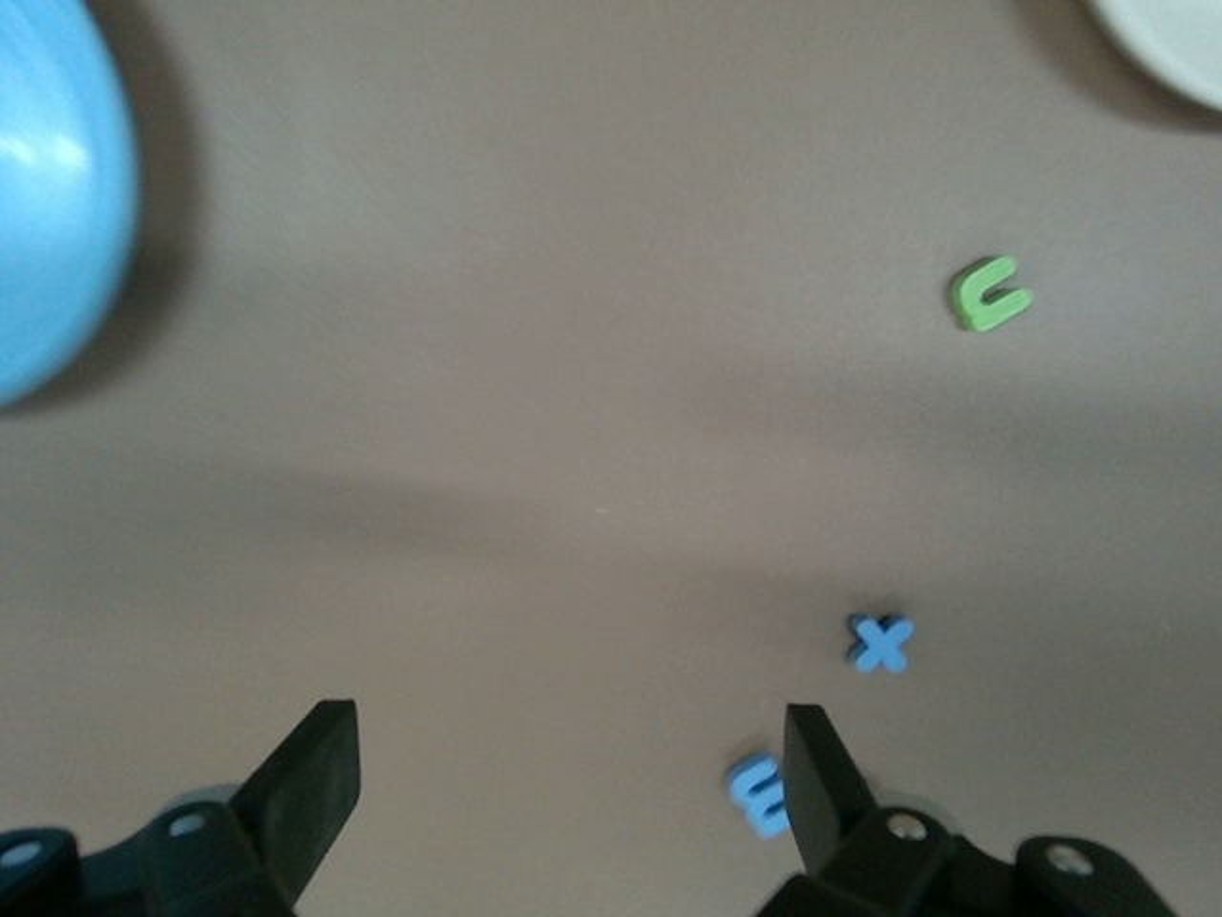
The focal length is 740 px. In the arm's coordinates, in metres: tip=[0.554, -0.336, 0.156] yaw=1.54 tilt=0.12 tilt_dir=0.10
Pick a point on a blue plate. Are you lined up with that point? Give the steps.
Blue plate: at (69, 190)
Spot straight below the gripper: (587, 538)
Gap right in the picture ≈ -0.190 m
Gap up in the picture ≈ 0.143 m
Picture right, in the arm's axes = (cos(yaw), sin(yaw)) = (cos(1.54), sin(1.54)) = (0.031, 1.000)
Picture up, in the arm's axes = (-sin(yaw), cos(yaw)) = (-1.000, 0.031)
Move = gap right * picture right + gap up * picture up = -0.190 * (0.031, 1.000) + 0.143 * (-1.000, 0.031) = (-0.149, -0.186) m
Goal = tip + move = (0.554, -0.336) + (-0.149, -0.186) = (0.405, -0.522) m
Distance to move = sqrt((-0.149)^2 + (-0.186)^2) = 0.238 m
Lined up (within 0.02 m)? 0.238 >= 0.02, so no
